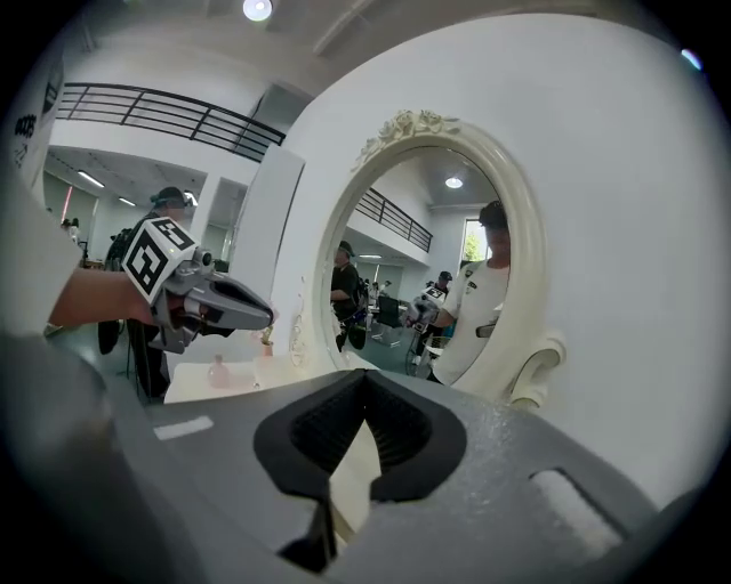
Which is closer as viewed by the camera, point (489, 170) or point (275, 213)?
point (489, 170)

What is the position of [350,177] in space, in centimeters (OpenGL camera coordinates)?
(-4.3, 30.3, -42.2)

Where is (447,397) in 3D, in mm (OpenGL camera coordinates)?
(40, -53, -72)

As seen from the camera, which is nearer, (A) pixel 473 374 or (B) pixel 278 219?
(A) pixel 473 374

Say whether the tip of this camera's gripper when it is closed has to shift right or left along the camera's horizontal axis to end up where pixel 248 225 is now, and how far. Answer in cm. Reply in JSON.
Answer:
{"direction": "left", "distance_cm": 63.7}

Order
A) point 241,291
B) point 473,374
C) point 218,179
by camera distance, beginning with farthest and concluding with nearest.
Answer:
point 218,179
point 241,291
point 473,374

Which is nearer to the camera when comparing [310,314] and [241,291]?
[241,291]

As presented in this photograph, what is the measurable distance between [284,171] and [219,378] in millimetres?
1100

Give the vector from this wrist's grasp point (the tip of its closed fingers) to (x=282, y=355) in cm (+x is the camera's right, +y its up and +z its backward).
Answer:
(-31.1, -20.4, -49.5)

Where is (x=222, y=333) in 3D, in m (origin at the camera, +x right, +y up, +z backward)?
(-0.175, -0.055, -0.172)

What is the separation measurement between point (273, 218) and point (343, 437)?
3.568 feet

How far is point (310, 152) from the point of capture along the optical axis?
34.55 inches

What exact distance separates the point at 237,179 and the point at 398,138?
10.586ft

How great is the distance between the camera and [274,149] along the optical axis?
2.625ft

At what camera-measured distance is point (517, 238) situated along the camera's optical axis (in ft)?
0.532

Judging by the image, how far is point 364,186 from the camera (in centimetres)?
42.9

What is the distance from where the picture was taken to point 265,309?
0.209m

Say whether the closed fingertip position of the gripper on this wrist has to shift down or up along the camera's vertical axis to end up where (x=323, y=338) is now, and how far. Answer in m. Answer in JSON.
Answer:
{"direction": "down", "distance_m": 0.086}

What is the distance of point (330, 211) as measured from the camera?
46.9 centimetres

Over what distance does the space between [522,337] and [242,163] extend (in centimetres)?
372.1

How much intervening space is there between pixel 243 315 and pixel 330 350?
317mm

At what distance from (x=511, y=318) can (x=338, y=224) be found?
1.519 ft

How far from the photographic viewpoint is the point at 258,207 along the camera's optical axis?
82.7 cm

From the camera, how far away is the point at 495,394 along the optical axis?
0.158 meters

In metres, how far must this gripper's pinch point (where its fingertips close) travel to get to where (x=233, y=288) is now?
0.219

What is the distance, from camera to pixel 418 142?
0.290 m

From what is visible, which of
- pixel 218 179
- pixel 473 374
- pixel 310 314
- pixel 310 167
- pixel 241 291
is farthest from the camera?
pixel 218 179
